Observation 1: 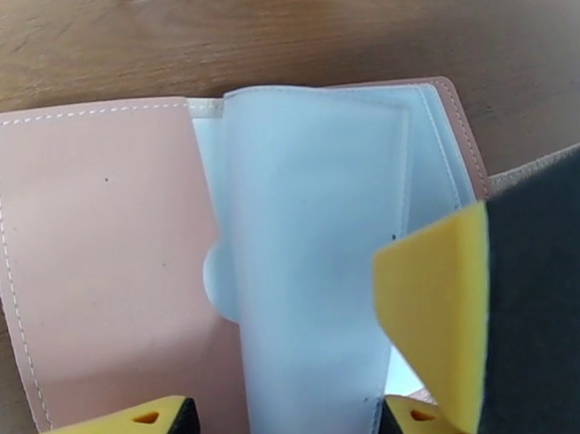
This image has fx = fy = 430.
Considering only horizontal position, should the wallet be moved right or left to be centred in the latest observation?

right

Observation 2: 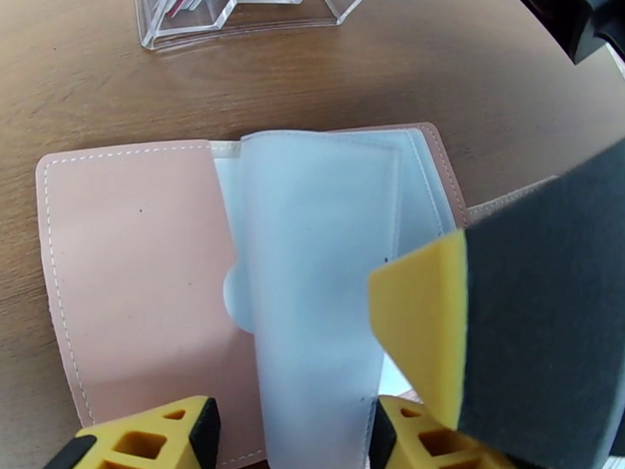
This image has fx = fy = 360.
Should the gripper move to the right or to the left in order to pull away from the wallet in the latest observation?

right

